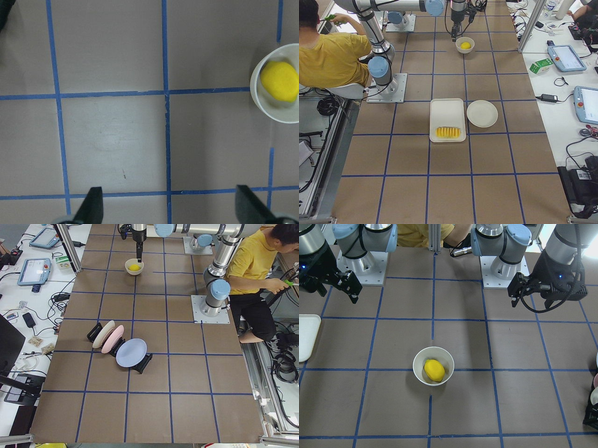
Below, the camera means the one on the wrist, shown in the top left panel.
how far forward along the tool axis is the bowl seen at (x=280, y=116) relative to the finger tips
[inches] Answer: 11.7 in.
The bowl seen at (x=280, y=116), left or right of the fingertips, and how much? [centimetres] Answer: Right: 25.6 cm.
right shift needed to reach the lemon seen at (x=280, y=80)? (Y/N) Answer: Y.
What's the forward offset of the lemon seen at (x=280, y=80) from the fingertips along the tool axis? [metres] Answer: 0.276 m.
